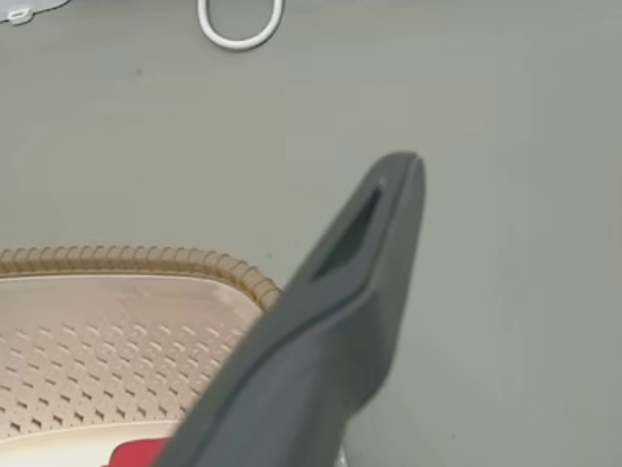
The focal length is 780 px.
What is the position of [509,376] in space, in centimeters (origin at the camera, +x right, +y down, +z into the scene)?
(11.2, 8.5, 45.0)

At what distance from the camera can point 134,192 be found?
64.1 cm

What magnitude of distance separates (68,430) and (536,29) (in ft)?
1.379

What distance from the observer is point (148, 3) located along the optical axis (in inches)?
30.65

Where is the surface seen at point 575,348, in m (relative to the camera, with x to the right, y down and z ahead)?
(0.151, 0.071, 0.443)

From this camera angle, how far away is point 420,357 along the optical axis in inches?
18.83

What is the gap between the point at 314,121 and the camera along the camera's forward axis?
0.624 meters

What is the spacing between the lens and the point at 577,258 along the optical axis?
0.476 m

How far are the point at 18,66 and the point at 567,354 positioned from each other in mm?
565

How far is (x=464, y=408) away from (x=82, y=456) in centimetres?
21.5

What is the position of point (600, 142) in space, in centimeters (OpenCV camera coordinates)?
(19.9, -6.2, 51.8)

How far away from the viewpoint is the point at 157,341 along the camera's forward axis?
431mm

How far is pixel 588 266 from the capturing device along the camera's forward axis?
469 millimetres

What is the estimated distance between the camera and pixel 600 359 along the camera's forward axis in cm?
43.4

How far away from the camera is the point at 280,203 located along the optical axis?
586 mm

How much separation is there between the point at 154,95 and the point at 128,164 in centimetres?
7.3
